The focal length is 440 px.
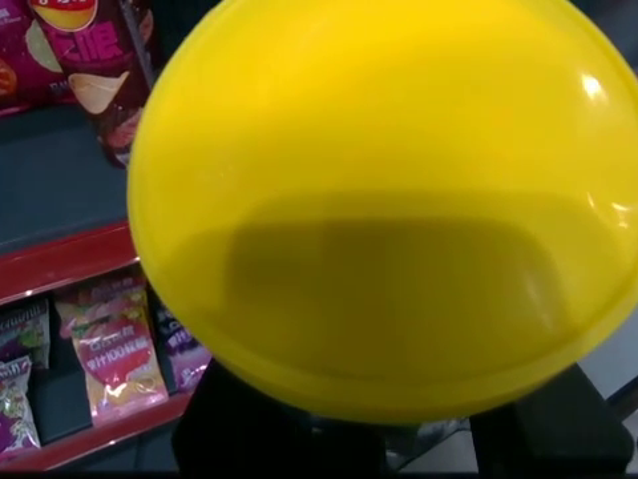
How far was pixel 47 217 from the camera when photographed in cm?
38.7

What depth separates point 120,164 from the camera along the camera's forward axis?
0.420 meters

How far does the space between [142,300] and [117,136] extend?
1.440ft

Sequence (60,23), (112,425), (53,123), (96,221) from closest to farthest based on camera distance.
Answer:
(60,23)
(96,221)
(53,123)
(112,425)

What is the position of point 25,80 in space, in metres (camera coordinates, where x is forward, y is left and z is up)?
(0.447, 0.288, 0.157)

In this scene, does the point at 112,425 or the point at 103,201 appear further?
the point at 112,425

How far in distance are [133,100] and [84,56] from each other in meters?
0.047

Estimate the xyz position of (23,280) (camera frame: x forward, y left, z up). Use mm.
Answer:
(375, 246, -34)

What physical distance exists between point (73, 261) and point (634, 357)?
0.547 m

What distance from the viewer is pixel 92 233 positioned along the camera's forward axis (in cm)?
38.1

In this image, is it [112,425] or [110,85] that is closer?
[110,85]

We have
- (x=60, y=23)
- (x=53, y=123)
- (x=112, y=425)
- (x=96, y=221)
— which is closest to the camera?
(x=60, y=23)

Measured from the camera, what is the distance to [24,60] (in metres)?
0.437

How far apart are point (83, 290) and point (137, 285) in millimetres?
96

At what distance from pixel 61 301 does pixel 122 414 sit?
0.243 meters

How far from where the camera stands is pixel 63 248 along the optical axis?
0.375 m

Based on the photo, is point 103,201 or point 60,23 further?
point 103,201

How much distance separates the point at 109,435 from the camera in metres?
0.683

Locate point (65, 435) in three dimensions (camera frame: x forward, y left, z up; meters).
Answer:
(0.667, 0.378, -0.294)

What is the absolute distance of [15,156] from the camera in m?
0.440

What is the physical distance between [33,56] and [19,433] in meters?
0.531

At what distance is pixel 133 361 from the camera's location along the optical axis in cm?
71.0

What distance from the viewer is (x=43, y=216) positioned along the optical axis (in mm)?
388
